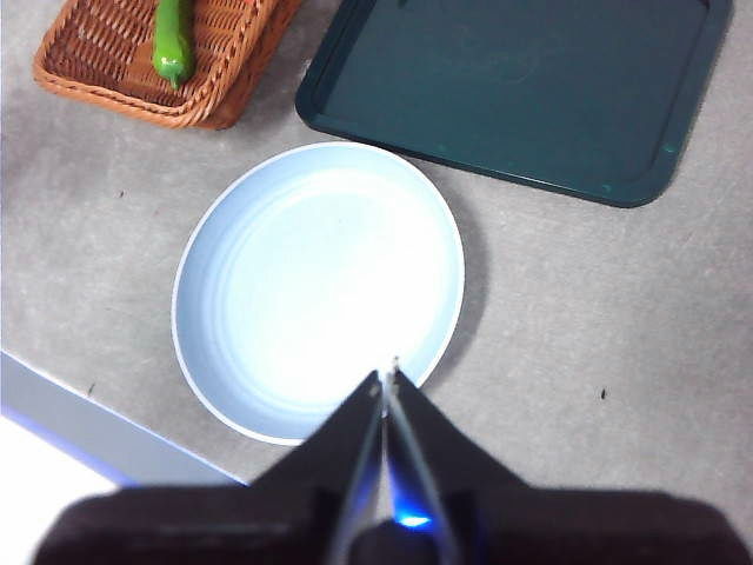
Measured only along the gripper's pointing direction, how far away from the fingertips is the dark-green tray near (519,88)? around 11 inches
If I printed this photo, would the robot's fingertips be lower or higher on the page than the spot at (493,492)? higher
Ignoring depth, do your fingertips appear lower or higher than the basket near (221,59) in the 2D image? lower
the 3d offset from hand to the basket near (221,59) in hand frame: left by 4 inches; up by 3 inches; forward by 11 inches
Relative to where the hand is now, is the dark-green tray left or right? right
